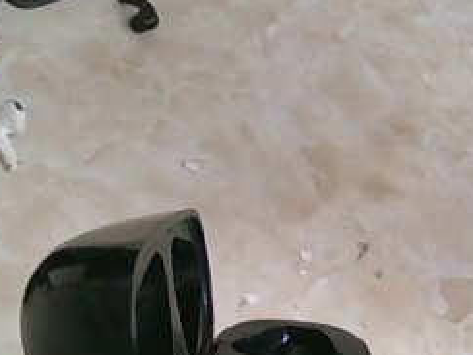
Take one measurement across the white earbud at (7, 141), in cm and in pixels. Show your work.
Physical size ~ 3.2 cm
Edge pixels: (7, 99), (7, 169)
Apparent size = 169 - 99 = 70 px
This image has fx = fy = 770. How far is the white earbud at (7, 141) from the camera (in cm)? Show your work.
Depth = focal length * physical size / apparent size = 770 * 3.2 / 70 = 35.2 cm
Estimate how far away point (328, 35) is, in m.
0.522
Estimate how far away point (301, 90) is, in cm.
47.0
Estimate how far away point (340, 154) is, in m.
0.451
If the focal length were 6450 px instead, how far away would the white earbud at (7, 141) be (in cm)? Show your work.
Depth = focal length * physical size / apparent size = 6450 * 3.2 / 70 = 294.9 cm
